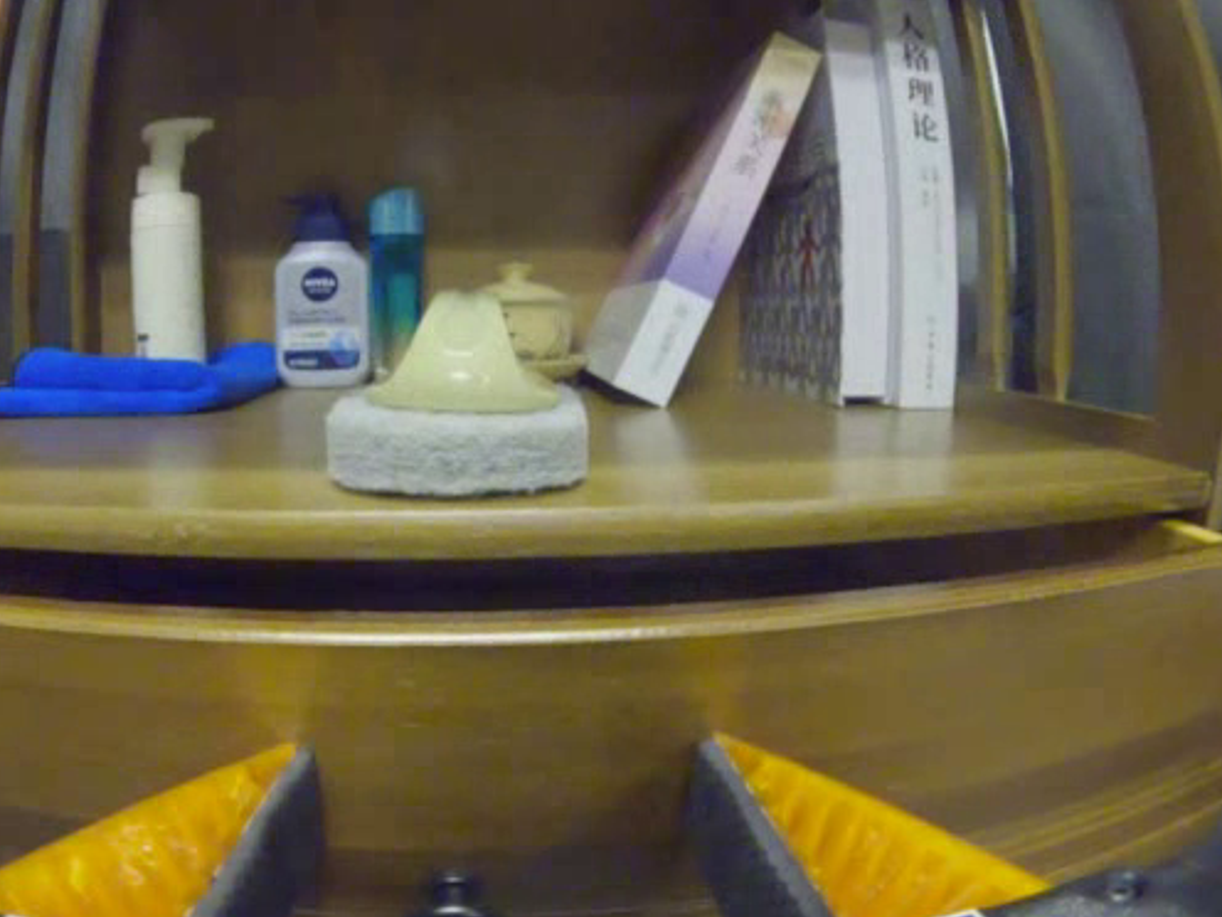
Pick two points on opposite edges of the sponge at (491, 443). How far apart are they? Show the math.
True size ≈ 7.0 cm
Edges: (328, 445), (587, 442)
Size in pixels = √((587 − 328)² + (445 − 442)²) = 259 px
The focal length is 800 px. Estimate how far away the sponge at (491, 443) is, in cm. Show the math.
Depth = focal length × true size / size in pixels = 800 × 7.0 / 259 = 21.6 cm
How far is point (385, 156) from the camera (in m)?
0.506
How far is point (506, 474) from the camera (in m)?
0.208
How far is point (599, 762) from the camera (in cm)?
13.9
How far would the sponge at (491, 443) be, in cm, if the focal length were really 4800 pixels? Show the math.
Depth = focal length × true size / size in pixels = 4800 × 7.0 / 259 = 129.7 cm
